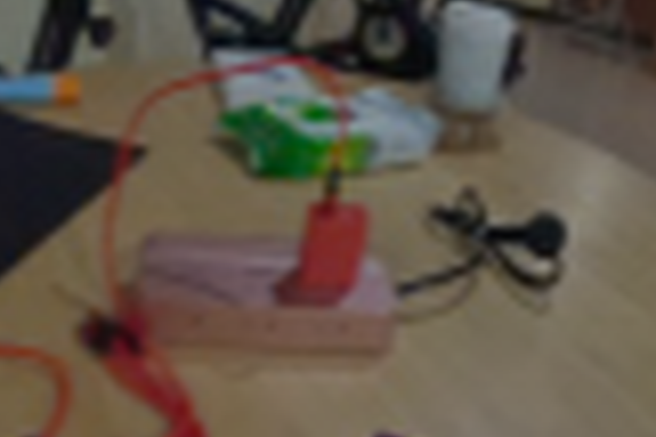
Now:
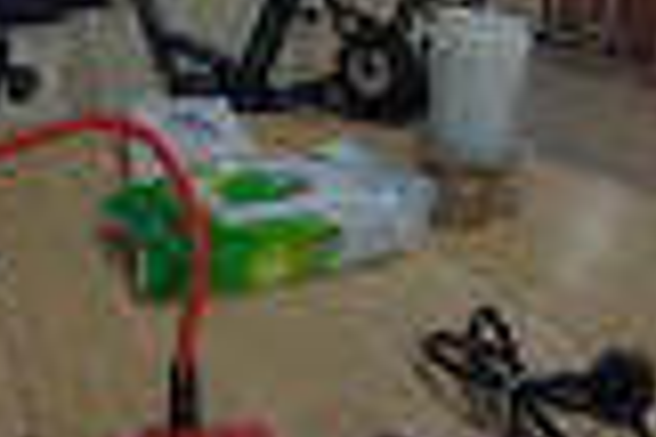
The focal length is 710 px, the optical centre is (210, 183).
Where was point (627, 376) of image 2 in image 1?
[551, 229]
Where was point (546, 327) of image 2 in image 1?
[507, 214]
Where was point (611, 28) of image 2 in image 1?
[618, 13]
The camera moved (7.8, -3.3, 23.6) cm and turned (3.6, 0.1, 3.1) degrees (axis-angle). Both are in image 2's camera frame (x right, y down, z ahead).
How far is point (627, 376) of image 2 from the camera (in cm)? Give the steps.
In image 1: (551, 229)
Lens distortion: too large to triangulate
Estimated depth: about 26.0 cm
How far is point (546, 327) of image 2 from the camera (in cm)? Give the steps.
In image 1: (507, 214)
Lens distortion: too large to triangulate
Estimated depth: about 38.1 cm
